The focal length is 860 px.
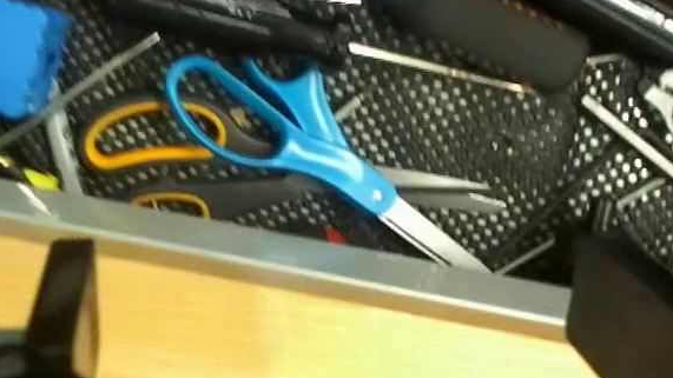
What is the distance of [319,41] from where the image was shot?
40.8cm

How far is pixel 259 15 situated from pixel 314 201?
0.099 meters

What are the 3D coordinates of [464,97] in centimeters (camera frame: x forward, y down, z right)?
(44.4, -4.5, 6.1)

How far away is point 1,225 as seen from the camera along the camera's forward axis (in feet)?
1.148

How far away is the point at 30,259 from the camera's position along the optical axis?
0.356 metres

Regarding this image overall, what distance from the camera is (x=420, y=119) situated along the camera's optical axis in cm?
44.6

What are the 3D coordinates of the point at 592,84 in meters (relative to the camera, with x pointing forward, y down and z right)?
(0.450, -0.050, 0.122)

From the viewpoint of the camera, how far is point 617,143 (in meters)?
0.459

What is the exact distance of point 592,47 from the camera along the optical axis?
444mm

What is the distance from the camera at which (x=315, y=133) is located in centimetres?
42.7

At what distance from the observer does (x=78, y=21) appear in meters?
0.410

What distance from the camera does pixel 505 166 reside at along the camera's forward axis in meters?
0.456

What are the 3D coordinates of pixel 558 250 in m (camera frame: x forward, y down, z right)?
(0.466, 0.032, 0.112)
